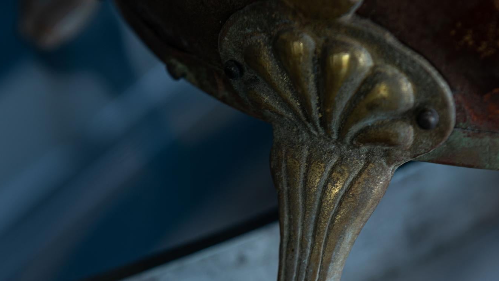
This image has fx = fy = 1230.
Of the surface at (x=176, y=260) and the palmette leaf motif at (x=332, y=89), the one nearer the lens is the palmette leaf motif at (x=332, y=89).
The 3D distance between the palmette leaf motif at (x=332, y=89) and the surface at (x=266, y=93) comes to 12 mm.
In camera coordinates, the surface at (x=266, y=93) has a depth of 167 mm.
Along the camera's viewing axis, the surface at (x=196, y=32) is 172 mm out.
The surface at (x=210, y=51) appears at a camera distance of 173 mm.
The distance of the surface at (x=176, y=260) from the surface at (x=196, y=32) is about 55 mm.
